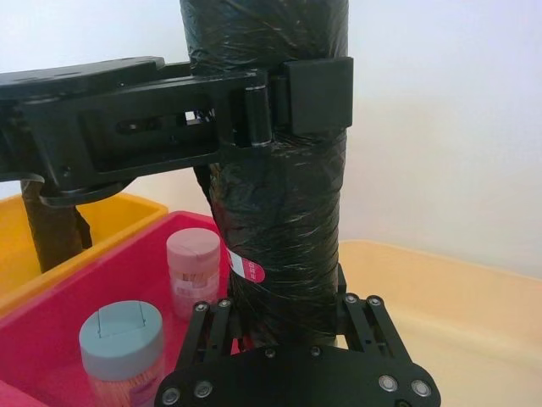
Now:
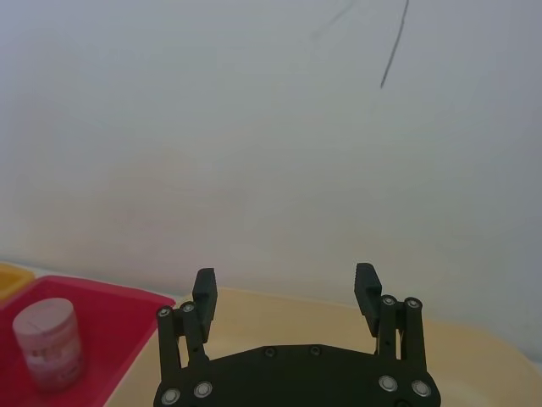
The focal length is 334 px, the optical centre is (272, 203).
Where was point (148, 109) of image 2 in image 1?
hidden
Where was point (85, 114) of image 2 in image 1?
hidden
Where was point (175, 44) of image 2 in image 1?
out of view
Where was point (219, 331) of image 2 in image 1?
[353, 289]
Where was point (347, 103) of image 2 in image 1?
out of view
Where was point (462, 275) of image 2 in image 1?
out of view
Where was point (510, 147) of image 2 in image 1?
out of view
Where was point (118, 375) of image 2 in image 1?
hidden
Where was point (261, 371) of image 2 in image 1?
on the gripper
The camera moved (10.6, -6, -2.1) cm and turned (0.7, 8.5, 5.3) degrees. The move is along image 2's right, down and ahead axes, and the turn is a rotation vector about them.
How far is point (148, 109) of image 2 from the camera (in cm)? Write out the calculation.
In image 1: hidden, so can't triangulate
Estimated depth ≈ 37.8 cm
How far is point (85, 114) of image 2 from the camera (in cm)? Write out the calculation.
In image 1: hidden, so can't triangulate
Estimated depth ≈ 40.0 cm
